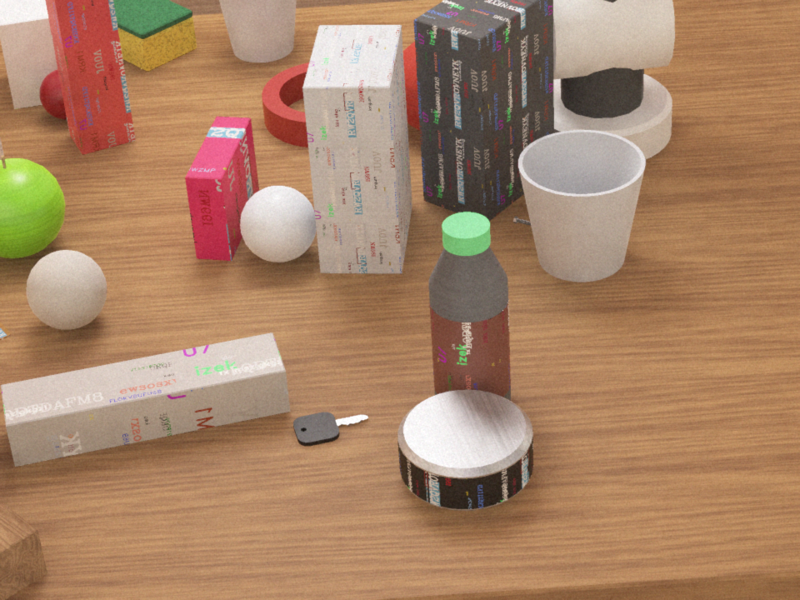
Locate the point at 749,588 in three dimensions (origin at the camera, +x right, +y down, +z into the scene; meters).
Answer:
(0.207, 0.171, 1.106)

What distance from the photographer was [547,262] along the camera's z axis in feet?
4.45

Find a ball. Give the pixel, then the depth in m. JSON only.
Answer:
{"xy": [278, 223], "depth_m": 1.357}

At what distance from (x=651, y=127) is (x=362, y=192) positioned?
0.870 ft

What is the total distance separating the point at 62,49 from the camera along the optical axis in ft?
4.87

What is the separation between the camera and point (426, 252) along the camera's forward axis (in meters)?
1.40

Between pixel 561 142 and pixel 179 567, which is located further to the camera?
pixel 561 142

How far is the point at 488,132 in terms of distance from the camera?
1.38 meters

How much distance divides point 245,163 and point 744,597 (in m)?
0.53

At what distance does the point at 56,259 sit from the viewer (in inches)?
51.65

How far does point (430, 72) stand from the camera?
4.519 ft

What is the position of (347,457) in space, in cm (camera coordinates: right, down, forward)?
(-3.4, 10.2, 120.8)

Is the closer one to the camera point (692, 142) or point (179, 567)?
point (179, 567)

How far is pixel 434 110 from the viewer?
1.39 m

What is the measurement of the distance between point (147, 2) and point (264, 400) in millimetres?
567

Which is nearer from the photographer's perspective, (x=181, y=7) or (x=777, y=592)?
(x=777, y=592)

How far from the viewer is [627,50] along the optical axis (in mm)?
1429

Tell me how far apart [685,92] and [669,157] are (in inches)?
4.11
